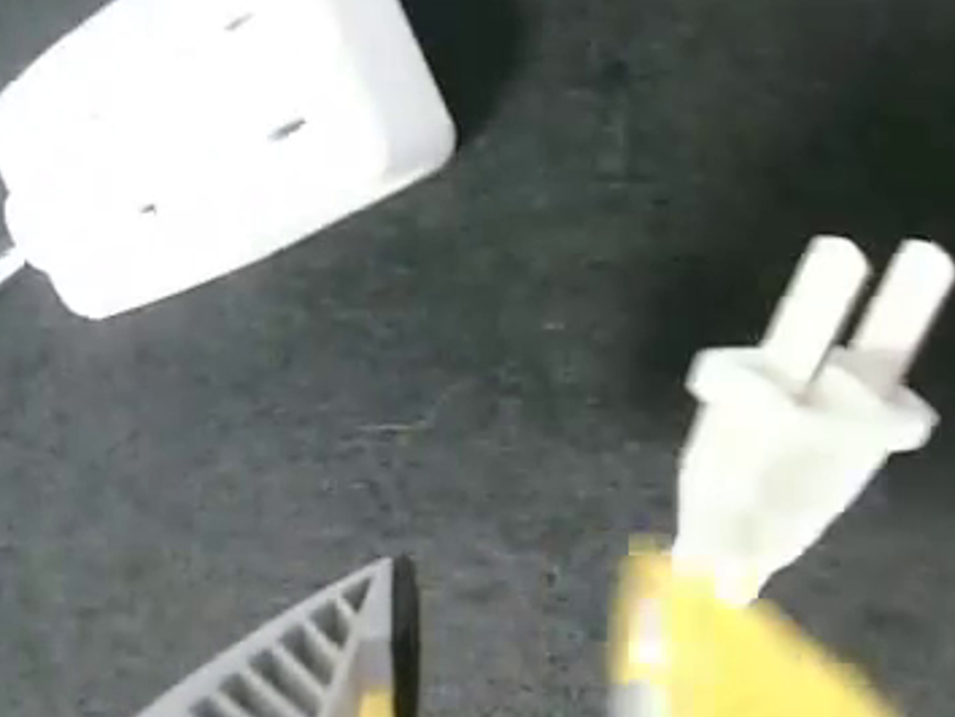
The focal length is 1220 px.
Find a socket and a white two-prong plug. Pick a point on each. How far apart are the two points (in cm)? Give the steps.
Socket: at (217, 109), depth ≈ 13.9 cm
White two-prong plug: at (810, 429), depth ≈ 12.9 cm
Difference across the image ≈ 7.4 cm
Depth difference = 13.9 - 12.9 = 1.0 cm
Straight-line distance = √(difference across the image² + depth difference²) = √(7.4² + 1.0²) = 7.5 cm
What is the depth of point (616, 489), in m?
0.150
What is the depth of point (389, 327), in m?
0.157
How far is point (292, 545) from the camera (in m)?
0.170
